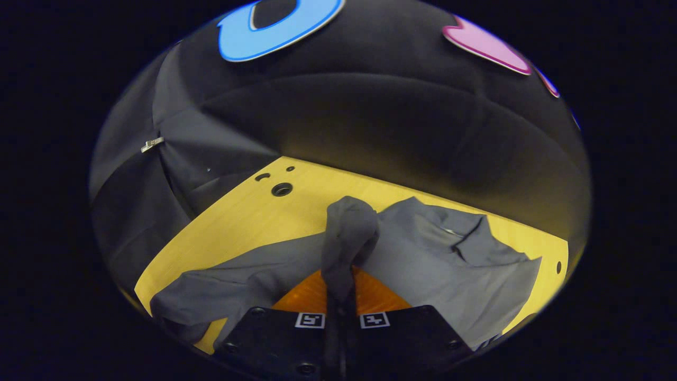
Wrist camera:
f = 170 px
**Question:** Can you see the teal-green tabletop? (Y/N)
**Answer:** N

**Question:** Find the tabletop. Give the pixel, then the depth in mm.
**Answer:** [248, 217], 298 mm

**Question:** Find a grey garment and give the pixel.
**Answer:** [445, 264]

